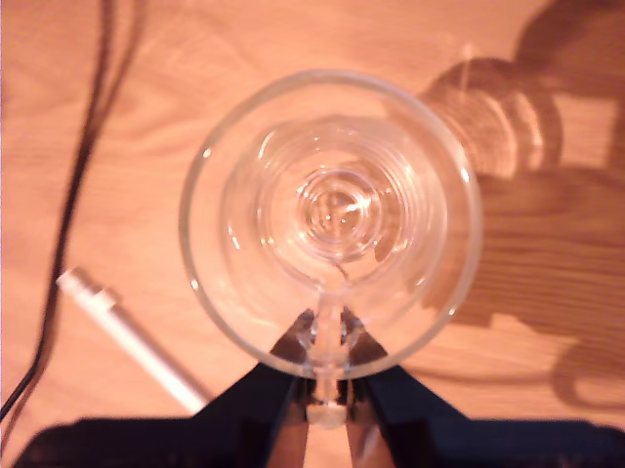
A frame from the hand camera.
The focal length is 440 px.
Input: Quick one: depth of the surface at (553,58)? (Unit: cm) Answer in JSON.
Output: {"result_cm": 18.1}
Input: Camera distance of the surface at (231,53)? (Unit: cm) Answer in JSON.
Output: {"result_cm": 21.1}
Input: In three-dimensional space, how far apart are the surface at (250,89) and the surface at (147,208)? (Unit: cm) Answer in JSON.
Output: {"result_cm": 8.1}
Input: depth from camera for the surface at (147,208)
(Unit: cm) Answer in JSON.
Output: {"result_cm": 22.9}
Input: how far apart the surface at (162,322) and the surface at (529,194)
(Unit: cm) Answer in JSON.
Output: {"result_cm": 18.8}
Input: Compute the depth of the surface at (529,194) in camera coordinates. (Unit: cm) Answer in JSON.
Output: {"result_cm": 18.8}
